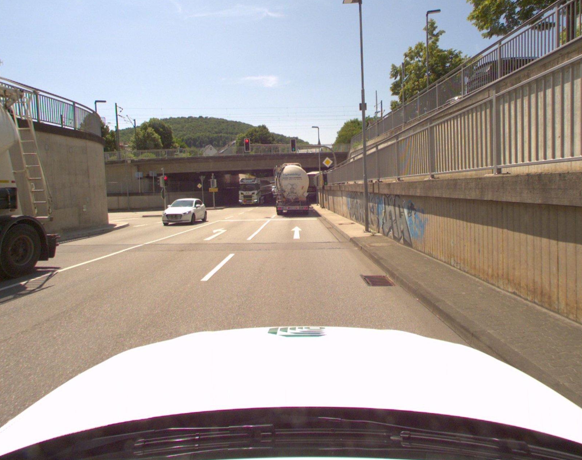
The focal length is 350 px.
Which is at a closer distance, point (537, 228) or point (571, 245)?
point (571, 245)

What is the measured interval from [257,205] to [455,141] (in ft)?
135

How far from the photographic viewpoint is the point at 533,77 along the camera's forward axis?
393 centimetres

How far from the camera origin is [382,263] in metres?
7.41

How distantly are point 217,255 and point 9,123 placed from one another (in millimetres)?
5273

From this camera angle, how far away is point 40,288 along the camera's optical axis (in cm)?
631

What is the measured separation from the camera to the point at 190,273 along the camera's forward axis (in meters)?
7.25

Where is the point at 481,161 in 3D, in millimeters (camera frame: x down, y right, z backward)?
(-1060, 2938, -5339)

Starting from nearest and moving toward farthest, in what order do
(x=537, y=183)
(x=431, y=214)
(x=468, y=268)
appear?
(x=537, y=183), (x=468, y=268), (x=431, y=214)

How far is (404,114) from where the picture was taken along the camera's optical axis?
19695 millimetres

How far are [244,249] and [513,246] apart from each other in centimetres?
710

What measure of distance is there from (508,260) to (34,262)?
871 cm

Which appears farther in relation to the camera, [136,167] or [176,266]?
[136,167]

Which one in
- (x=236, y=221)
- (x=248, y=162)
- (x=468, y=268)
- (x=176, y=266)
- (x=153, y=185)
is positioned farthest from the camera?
(x=248, y=162)

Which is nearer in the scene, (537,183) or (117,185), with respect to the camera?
(537,183)

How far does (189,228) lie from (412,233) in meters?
12.1

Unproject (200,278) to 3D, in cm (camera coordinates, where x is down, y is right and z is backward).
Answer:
(89, -173, -684)

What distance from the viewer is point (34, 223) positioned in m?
7.40

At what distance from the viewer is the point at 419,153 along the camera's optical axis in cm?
791

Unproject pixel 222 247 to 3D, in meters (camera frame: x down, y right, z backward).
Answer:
(0.49, -2.10, -10.86)

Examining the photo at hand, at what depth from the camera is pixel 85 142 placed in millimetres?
16544

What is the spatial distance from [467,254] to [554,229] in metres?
2.05

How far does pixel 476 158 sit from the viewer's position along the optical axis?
548 cm
